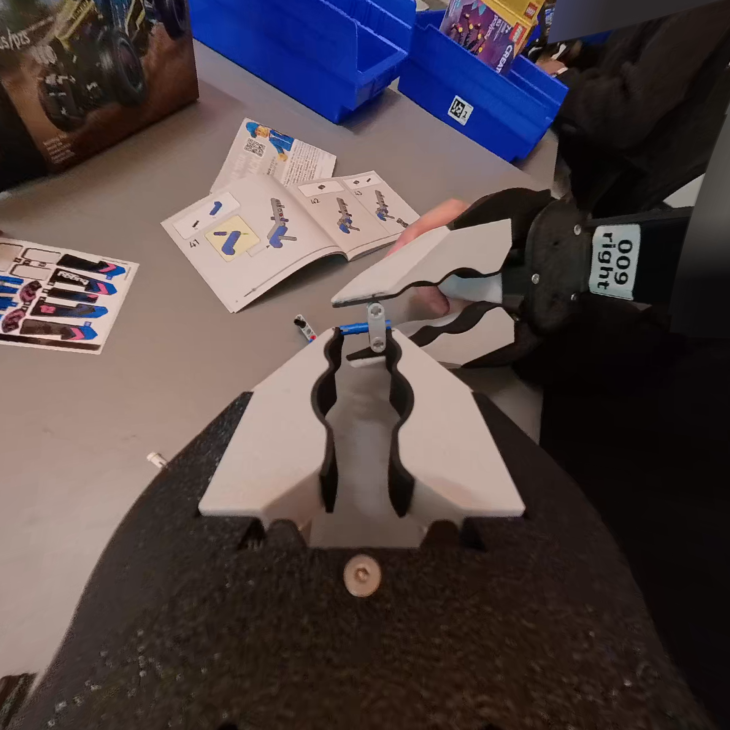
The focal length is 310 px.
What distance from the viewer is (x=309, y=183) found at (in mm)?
325

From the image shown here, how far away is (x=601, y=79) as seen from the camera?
2.258 feet

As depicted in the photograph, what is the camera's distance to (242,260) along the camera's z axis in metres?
0.248

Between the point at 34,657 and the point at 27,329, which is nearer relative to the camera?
the point at 34,657

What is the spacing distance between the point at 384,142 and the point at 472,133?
26.6 cm

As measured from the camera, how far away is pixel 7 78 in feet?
0.628

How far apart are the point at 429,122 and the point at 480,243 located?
1.611 ft

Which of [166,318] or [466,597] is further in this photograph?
[166,318]

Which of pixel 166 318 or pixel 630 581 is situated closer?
pixel 630 581

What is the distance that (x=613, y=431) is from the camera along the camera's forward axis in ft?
0.728

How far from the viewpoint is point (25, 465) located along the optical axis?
15.9 centimetres

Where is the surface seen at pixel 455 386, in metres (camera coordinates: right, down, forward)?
(0.029, 0.007, 0.099)

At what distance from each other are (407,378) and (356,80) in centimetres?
42.6

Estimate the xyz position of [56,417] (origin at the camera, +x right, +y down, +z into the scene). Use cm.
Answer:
(-17.4, 2.9, 17.2)

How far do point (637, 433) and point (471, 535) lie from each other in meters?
0.217

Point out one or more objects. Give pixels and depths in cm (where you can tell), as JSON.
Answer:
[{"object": "open instruction booklet", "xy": [276, 237], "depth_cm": 25.7}, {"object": "set box", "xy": [95, 79], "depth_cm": 23.5}, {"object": "small grey connector", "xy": [375, 326], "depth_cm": 13.9}, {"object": "sticker sheet", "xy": [59, 292], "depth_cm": 20.3}, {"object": "white pin", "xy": [156, 460]}, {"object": "grey table", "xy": [157, 395], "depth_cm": 19.4}]

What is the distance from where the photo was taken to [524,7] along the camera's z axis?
1.540 feet

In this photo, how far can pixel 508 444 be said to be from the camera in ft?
0.258
